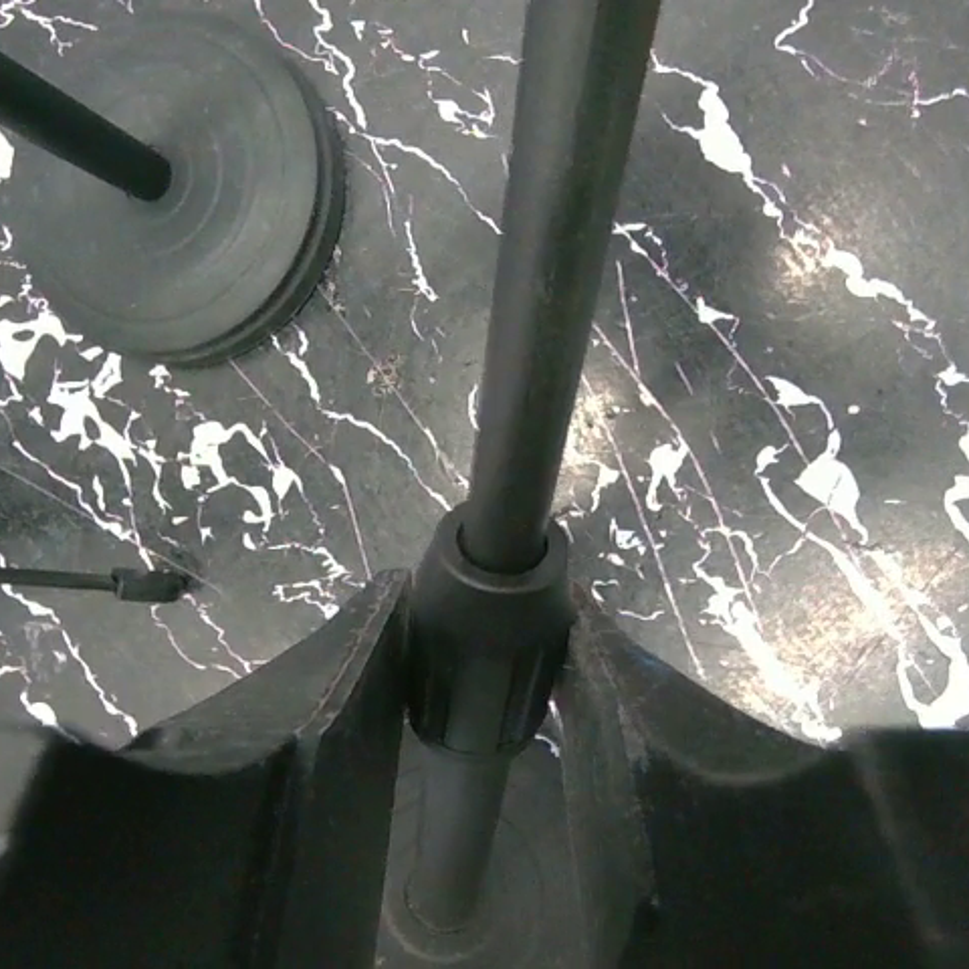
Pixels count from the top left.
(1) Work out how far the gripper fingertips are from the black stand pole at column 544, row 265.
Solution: 0.081 m
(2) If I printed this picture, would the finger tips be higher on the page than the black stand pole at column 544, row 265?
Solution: no
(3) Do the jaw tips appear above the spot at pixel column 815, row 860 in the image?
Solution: yes
